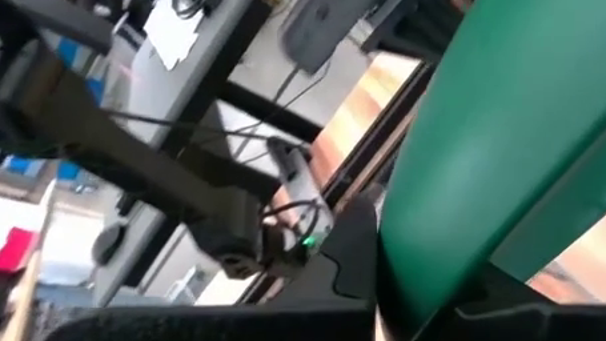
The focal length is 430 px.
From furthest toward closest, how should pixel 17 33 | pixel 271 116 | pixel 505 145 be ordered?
pixel 271 116 > pixel 17 33 > pixel 505 145

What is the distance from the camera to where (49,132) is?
333 mm

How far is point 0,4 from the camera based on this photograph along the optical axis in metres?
0.300

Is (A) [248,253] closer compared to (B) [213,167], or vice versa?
(A) [248,253]

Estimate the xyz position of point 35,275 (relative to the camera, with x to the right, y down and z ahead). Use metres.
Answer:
(-1.151, 0.448, 2.009)

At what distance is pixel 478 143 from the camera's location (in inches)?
2.39

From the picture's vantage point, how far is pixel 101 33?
71.4 cm

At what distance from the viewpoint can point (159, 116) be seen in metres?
0.804

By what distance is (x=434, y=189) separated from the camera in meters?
0.068

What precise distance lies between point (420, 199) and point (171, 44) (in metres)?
0.871

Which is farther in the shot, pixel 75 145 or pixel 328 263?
pixel 75 145

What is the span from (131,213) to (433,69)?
74.9cm

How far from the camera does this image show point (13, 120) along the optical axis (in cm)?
31.4

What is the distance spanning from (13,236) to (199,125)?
6.303ft

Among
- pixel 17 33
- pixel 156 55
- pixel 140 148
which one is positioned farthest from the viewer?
pixel 156 55

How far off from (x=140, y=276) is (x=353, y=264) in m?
0.970

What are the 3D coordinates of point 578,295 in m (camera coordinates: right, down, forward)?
(0.209, 0.095, 0.311)

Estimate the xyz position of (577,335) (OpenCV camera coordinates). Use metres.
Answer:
(0.022, 0.013, 0.034)

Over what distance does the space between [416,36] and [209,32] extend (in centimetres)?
60.9

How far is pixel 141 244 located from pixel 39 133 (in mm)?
608

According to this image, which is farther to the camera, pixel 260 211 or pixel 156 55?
pixel 156 55

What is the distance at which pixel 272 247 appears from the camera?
1.809 feet

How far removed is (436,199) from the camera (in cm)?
6.8
